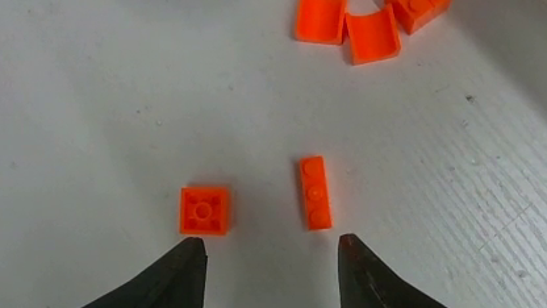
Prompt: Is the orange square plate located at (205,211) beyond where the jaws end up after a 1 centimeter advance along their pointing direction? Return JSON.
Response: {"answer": true}

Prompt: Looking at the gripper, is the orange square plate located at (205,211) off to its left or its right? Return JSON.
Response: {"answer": "left"}

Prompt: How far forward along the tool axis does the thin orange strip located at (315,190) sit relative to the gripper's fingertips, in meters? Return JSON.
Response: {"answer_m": 0.025}

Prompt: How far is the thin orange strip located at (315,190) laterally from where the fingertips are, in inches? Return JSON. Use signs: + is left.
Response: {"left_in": -0.6}

